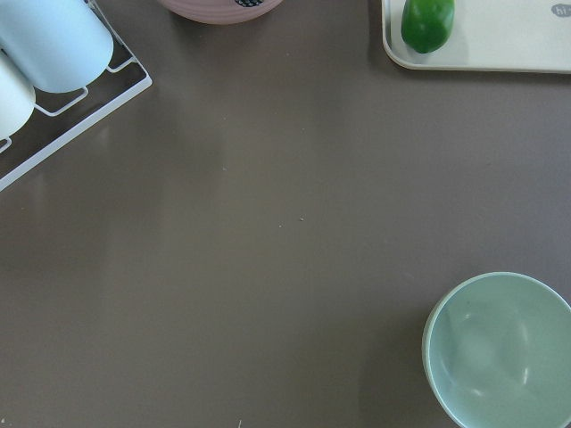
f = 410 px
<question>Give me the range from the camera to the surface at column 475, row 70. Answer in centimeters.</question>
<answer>43.2 cm</answer>
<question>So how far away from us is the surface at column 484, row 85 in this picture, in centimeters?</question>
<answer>43.0 cm</answer>
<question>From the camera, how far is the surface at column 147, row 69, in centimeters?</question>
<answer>42.3 cm</answer>
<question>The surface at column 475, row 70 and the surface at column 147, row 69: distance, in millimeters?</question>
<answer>339 mm</answer>
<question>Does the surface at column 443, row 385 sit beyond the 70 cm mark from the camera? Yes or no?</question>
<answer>No</answer>
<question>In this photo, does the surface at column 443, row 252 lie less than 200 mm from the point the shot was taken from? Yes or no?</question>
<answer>No</answer>
